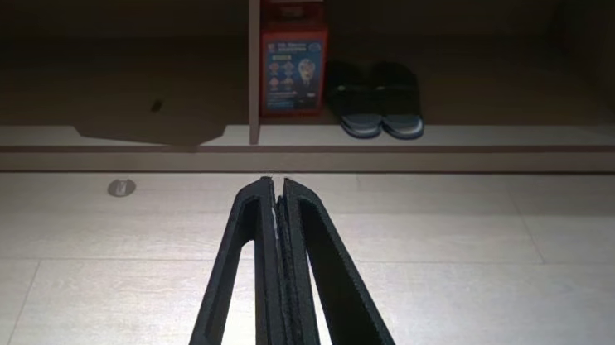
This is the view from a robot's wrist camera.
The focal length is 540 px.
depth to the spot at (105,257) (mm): 951
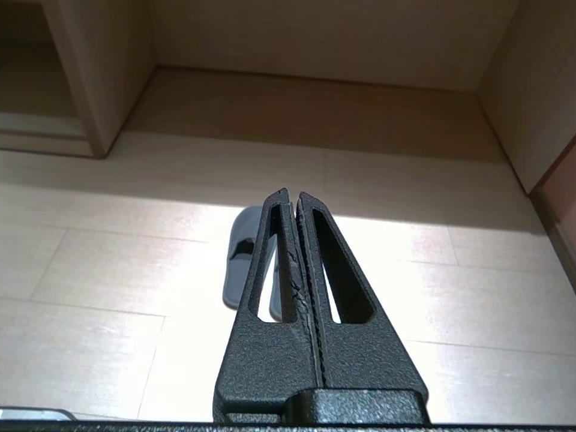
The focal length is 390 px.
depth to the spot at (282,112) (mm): 1258
